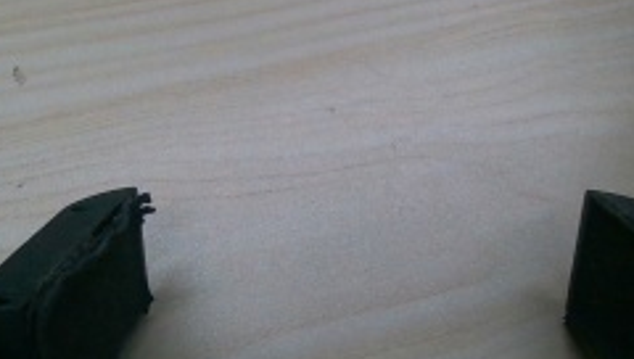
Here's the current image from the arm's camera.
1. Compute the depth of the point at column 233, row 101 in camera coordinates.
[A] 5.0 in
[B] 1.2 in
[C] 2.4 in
[A] 5.0 in
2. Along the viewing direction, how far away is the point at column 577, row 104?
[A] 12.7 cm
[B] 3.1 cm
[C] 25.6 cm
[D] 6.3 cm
[A] 12.7 cm
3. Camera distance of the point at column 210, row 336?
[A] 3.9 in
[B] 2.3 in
[A] 3.9 in
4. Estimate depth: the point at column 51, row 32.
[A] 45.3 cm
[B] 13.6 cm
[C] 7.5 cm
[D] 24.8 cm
[B] 13.6 cm
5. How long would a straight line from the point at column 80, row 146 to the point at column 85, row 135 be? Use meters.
0.003 m
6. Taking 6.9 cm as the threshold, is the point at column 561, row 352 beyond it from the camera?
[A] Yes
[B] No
[A] Yes
